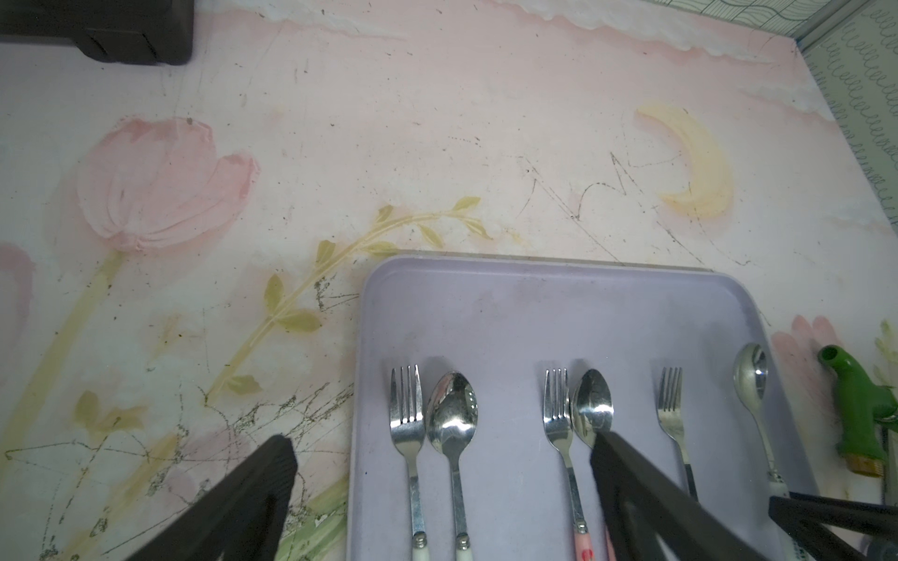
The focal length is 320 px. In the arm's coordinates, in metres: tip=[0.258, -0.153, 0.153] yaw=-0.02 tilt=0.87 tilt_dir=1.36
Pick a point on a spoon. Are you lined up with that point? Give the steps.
Spoon: pixel (453, 402)
Where the gripper would land if lowered vertically: (401, 428)
Gap right in the image ~ 0.034 m
Gap up in the image ~ 0.016 m
Image right, in the arm's axes = (cos(yaw), sin(yaw)) = (cos(-0.02), sin(-0.02)) = (1.000, -0.020)
Image up, in the arm's axes = (-sin(yaw), cos(yaw)) = (0.020, 1.000)
Move = gap right * image right + gap up * image up = 0.034 * (1.000, -0.020) + 0.016 * (0.020, 1.000) = (0.034, 0.015) m
New position = tip + move = (0.258, -0.153) + (0.034, 0.015) = (0.292, -0.138) m
Length of the move = sqrt(0.034**2 + 0.015**2) = 0.037 m
Lined up (within 0.02 m)? 0.037 >= 0.02, so no
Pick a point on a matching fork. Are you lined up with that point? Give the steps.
Matching fork: pixel (407, 404)
Where the gripper would land if lowered vertically: (401, 428)
Gap right in the image ~ 0.004 m
Gap up in the image ~ 0.015 m
Image right, in the arm's axes = (cos(yaw), sin(yaw)) = (cos(-0.02), sin(-0.02)) = (1.000, -0.020)
Image up, in the arm's axes = (-sin(yaw), cos(yaw)) = (0.020, 1.000)
Move = gap right * image right + gap up * image up = 0.004 * (1.000, -0.020) + 0.015 * (0.020, 1.000) = (0.004, 0.015) m
New position = tip + move = (0.258, -0.153) + (0.004, 0.015) = (0.262, -0.138) m
Length of the move = sqrt(0.004**2 + 0.015**2) = 0.016 m
Lined up (within 0.02 m)? 0.016 < 0.02, so yes
